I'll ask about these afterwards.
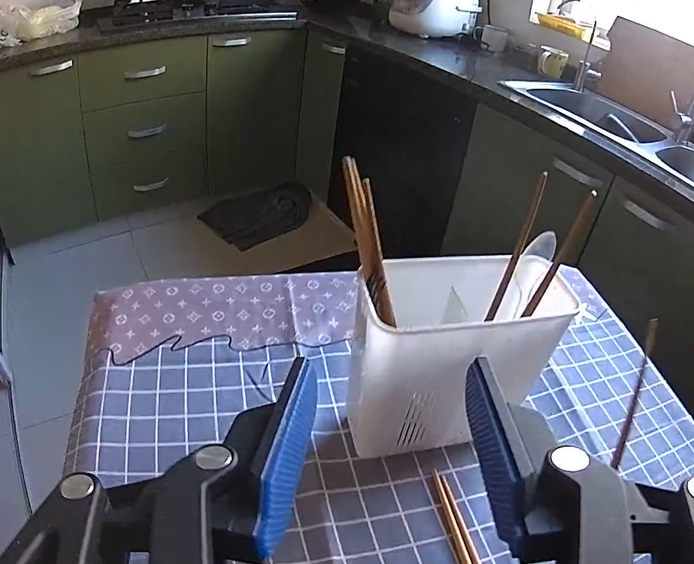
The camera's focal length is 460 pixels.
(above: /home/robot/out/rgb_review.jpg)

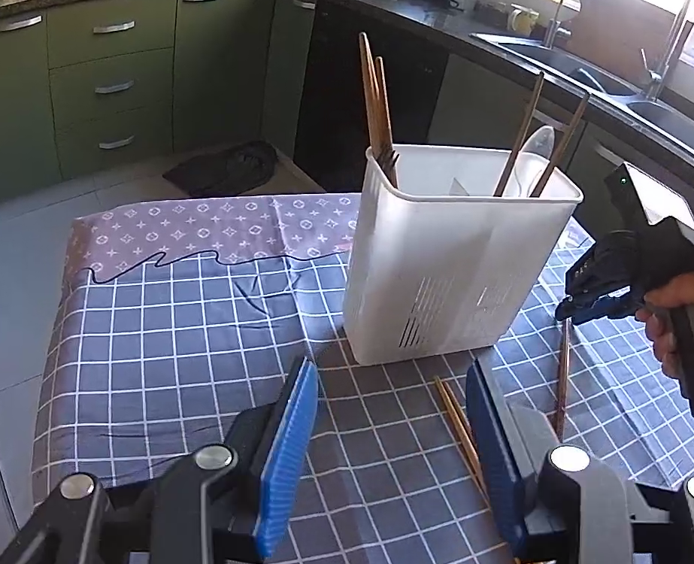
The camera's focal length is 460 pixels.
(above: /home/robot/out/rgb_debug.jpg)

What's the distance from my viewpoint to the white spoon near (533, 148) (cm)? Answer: 30.3 cm
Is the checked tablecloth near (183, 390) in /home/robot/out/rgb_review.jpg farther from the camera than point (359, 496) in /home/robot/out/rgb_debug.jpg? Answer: Yes
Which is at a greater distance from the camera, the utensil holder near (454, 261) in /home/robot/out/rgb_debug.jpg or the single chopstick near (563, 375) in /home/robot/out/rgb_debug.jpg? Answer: The single chopstick
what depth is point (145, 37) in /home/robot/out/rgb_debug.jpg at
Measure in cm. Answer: 133.5 cm
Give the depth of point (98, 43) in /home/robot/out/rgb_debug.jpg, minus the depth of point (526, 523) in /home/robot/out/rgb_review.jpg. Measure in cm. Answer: 117.3 cm
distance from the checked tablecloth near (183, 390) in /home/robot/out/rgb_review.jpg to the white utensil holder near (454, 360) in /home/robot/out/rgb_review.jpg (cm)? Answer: 24.3 cm
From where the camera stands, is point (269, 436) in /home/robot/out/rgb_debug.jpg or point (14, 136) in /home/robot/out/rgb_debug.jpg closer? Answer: Point (269, 436) in /home/robot/out/rgb_debug.jpg
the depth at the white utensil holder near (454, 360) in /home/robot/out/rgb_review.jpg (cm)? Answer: 27.9 cm
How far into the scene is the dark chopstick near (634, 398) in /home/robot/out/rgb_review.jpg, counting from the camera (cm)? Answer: 40.5 cm
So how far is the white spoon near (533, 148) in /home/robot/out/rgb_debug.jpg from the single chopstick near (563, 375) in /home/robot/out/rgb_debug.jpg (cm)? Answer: 19.7 cm
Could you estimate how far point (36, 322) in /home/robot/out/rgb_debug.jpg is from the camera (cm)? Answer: 114.4 cm
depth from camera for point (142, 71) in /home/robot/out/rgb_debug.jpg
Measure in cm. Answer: 142.1 cm
